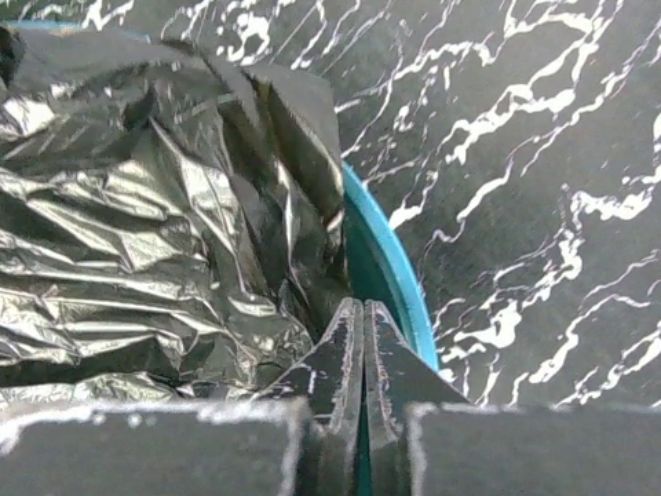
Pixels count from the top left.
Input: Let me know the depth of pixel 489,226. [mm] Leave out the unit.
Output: 439
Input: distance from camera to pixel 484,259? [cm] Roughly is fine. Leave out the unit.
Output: 44
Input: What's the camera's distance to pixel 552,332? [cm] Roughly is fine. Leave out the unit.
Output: 44
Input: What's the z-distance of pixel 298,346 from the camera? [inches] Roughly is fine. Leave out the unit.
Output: 7
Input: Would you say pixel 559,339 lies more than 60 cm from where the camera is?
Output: No
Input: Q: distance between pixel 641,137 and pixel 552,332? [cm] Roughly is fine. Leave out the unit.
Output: 18
